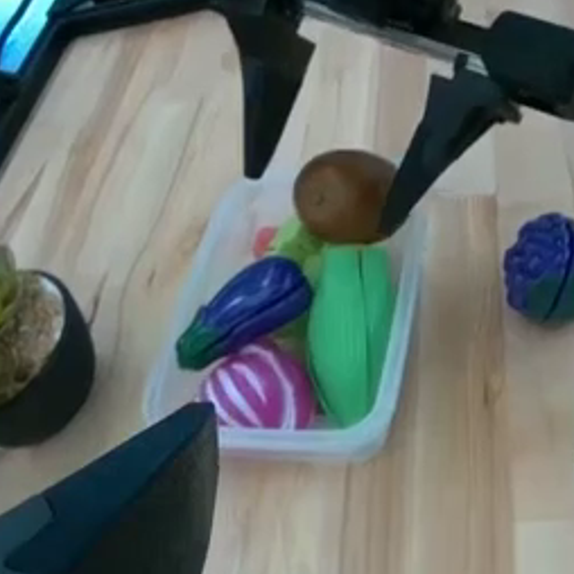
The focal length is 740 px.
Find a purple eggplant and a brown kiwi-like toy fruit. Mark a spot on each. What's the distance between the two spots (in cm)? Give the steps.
Purple eggplant: pixel (265, 297), depth ~ 34.6 cm
Brown kiwi-like toy fruit: pixel (346, 179), depth ~ 38.0 cm
Gap in the image plane ~ 7.3 cm
Depth gap = 38.0 - 34.6 = 3.4 cm
Straight-line distance = sqrt(gap in the image plane**2 + depth gap**2) = sqrt(7.3**2 + 3.4**2) = 8.1 cm
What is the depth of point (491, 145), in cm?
47.0
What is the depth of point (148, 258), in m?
0.492
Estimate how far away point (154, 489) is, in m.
0.079
